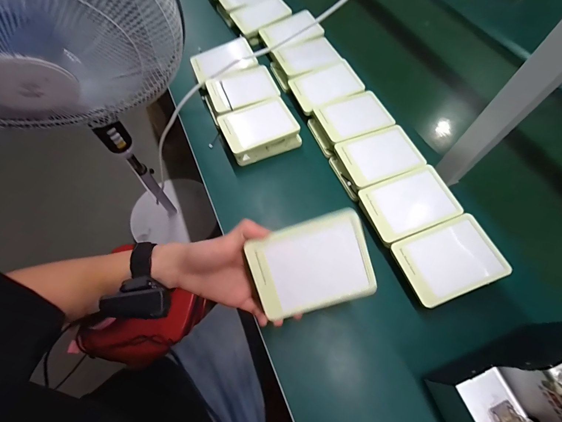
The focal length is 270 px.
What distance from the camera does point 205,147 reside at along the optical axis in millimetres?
533

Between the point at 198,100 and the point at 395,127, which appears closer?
the point at 395,127

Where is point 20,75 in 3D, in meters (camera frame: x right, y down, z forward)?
(-0.301, -0.156, 0.311)

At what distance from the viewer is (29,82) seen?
0.324 m

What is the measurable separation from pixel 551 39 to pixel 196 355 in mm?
656

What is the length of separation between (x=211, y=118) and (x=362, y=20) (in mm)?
484

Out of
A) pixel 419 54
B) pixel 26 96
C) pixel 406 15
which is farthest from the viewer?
pixel 406 15

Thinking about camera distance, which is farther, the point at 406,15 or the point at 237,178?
the point at 406,15

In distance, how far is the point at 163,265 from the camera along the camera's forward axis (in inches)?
13.16

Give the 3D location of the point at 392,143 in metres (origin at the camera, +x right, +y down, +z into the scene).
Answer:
(0.239, -0.145, 0.580)

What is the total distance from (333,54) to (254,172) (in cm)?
32.5

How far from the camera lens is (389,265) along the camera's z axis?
1.421 ft

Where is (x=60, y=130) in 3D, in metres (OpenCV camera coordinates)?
(-0.462, -0.168, 0.565)

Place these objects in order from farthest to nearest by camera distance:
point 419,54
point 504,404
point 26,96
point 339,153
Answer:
point 419,54 > point 339,153 > point 26,96 > point 504,404

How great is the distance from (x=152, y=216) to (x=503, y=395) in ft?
3.988

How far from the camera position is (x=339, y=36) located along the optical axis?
65.9cm

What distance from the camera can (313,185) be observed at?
51.5cm

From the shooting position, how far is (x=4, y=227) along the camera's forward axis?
0.718 meters

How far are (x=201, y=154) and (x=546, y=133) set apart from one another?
80.8cm

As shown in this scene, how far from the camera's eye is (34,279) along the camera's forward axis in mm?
327

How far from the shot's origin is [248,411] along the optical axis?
459mm

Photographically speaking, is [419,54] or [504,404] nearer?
[504,404]
